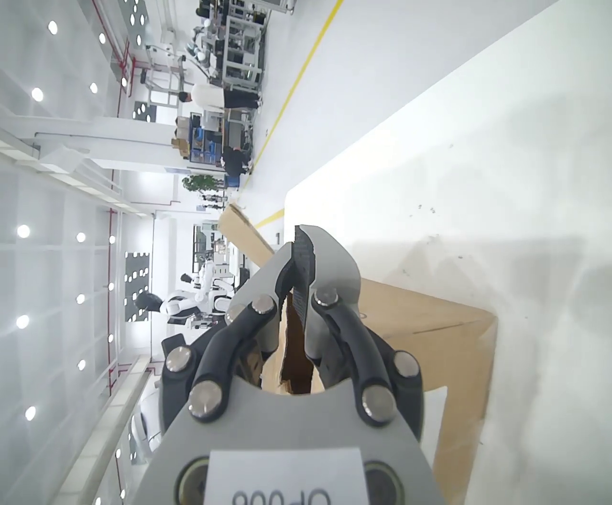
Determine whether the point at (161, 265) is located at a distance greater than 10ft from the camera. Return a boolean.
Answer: true
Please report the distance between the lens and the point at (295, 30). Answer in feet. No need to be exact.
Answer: 9ft
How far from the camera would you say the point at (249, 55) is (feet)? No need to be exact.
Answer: 14ft
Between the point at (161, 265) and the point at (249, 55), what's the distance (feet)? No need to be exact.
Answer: 20ft
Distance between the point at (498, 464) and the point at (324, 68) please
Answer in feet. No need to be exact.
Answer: 8ft
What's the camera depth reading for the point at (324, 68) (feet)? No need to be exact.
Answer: 6ft
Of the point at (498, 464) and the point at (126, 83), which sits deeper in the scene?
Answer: the point at (126, 83)
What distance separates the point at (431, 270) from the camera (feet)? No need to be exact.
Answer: 1ft
